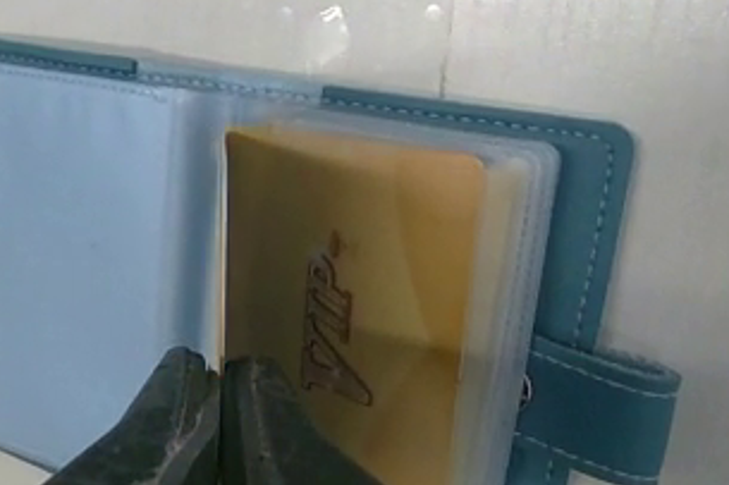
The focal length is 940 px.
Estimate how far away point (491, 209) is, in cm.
16.3
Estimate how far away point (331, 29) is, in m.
0.182
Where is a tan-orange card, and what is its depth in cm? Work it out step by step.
Pixel: (352, 230)
Edge pixels: (226, 305), (461, 332)
Apparent size = √((461 - 226)² + (332 - 305)²) = 237 px
Real size ≈ 4.7 cm
Depth = focal length × real size / apparent size = 940 × 4.7 / 237 = 18.6 cm
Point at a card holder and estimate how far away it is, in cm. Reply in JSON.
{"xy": [82, 158], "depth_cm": 20.6}
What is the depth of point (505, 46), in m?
0.168
